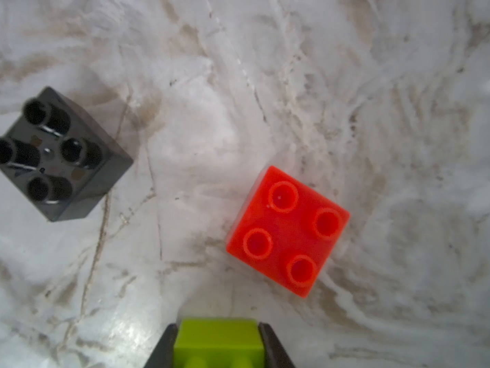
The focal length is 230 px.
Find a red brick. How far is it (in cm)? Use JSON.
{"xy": [288, 230], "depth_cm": 7.7}
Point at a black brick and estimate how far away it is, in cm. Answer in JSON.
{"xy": [61, 157], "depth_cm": 7.5}
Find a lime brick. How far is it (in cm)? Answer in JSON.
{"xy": [217, 360], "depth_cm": 7.5}
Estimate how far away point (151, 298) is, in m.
0.098
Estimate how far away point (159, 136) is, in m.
0.097
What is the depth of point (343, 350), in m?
0.097
